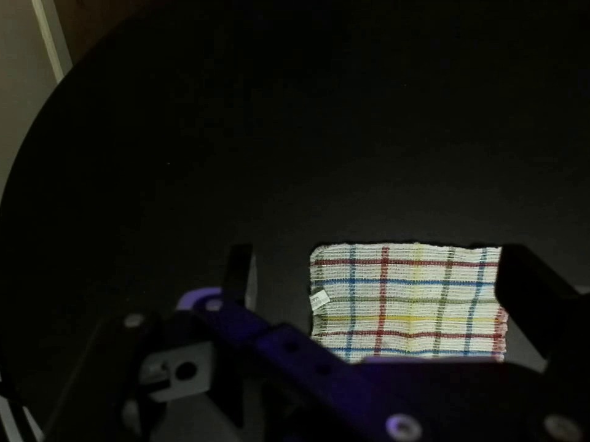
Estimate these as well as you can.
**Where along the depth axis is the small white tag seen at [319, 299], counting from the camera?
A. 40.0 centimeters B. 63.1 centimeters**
B

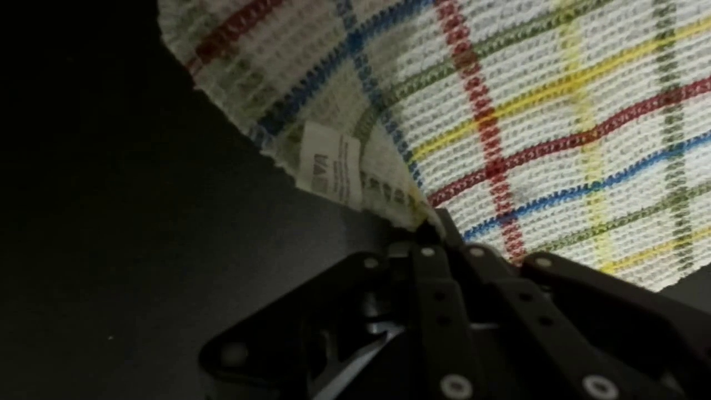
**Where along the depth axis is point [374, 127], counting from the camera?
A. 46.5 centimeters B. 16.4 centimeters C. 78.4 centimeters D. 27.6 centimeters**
B

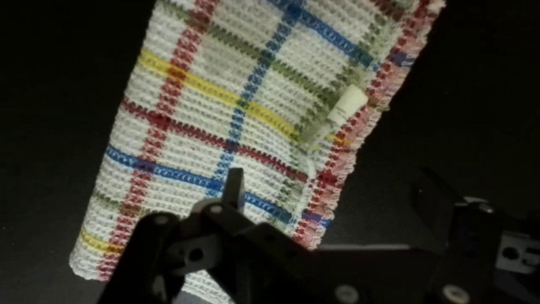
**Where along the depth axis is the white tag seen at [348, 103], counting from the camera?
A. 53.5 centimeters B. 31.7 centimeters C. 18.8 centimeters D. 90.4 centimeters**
C

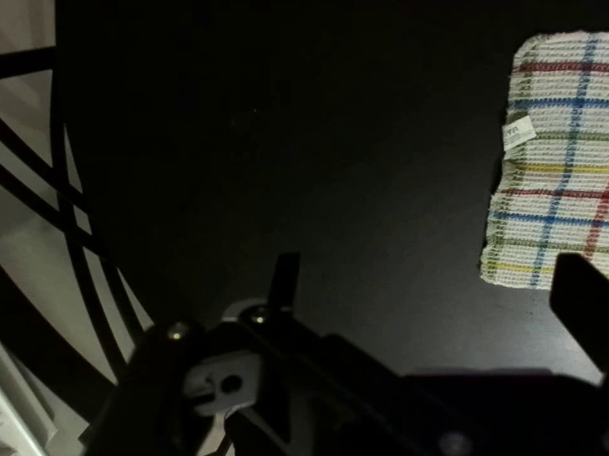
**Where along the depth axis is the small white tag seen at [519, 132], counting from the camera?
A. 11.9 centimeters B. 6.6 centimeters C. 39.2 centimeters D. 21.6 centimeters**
C

